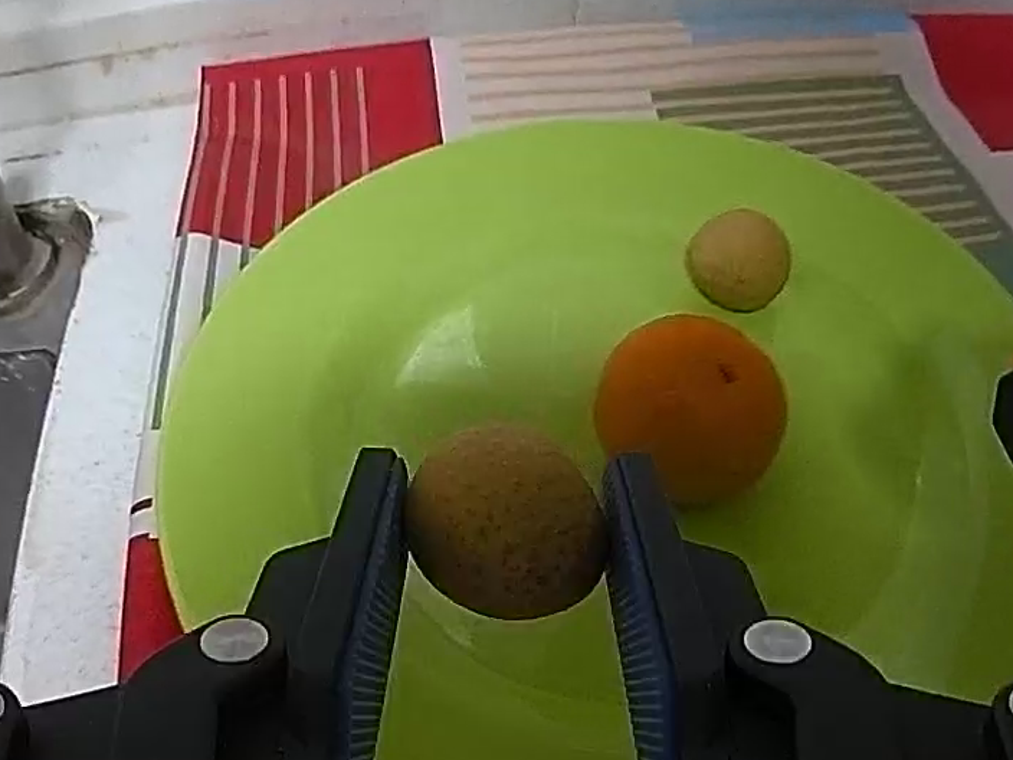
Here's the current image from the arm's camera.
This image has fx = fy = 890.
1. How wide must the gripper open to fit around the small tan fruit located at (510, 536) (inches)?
Around 1.0 in across.
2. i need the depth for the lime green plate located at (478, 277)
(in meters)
The camera is 0.246 m from the lime green plate located at (478, 277).
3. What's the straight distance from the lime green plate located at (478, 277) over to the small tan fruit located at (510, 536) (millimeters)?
About 142 mm, straight-line.
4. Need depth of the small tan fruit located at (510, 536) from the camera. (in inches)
Close to 4.2 in.
